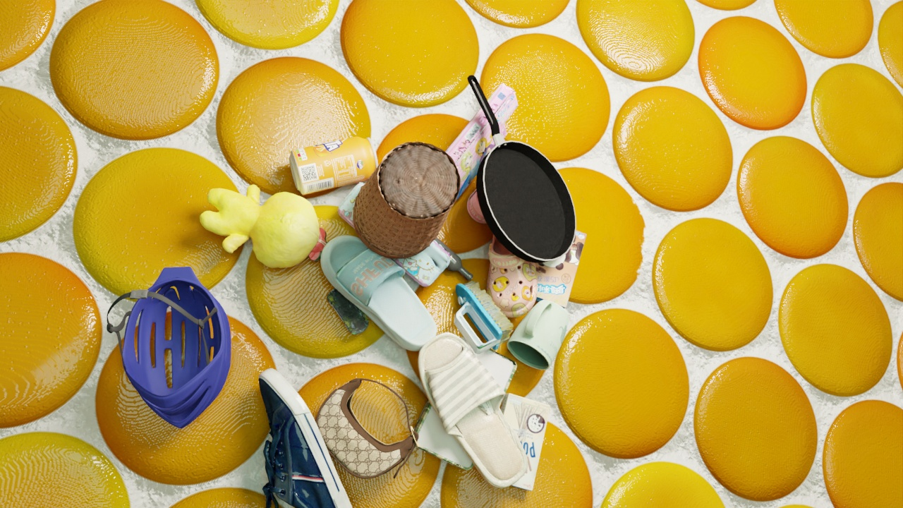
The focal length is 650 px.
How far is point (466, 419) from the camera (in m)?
1.035
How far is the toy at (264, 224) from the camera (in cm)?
107.8
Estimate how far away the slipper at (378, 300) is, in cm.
109.6
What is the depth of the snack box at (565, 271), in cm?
120.5
